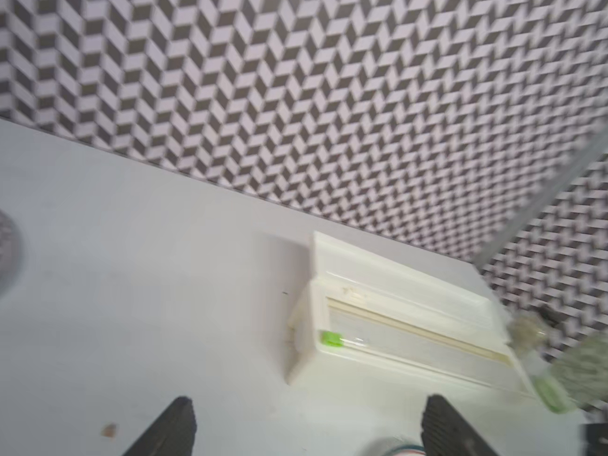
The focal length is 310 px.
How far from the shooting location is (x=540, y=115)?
2.195ft

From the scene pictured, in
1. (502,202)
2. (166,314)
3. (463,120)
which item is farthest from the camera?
(502,202)

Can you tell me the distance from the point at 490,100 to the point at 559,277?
1.451 ft

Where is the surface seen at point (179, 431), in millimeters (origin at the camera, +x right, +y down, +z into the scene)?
(-32, 48, 79)

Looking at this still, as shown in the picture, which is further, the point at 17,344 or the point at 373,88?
the point at 373,88

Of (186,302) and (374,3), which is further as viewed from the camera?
(374,3)

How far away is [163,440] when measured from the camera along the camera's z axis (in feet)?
0.232

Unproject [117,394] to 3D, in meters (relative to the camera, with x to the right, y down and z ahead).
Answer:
(-0.164, 0.136, 0.267)

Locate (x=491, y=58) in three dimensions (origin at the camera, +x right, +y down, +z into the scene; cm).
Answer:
(32.6, -27.9, 57.1)

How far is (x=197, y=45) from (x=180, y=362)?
0.404 m

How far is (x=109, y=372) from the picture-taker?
10.86 inches

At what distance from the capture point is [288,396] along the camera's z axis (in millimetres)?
350

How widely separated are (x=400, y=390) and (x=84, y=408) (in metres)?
0.306

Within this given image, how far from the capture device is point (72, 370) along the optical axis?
262 mm

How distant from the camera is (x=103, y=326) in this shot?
29.9 cm

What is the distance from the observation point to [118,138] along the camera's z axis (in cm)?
49.3

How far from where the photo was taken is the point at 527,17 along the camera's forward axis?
0.538m

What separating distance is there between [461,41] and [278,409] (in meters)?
0.588

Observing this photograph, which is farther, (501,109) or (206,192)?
(501,109)

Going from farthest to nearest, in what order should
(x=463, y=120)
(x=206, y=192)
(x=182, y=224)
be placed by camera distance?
(x=463, y=120)
(x=206, y=192)
(x=182, y=224)

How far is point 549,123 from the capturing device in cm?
68.7

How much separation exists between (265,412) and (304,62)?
46.2 centimetres

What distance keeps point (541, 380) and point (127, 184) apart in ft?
2.554
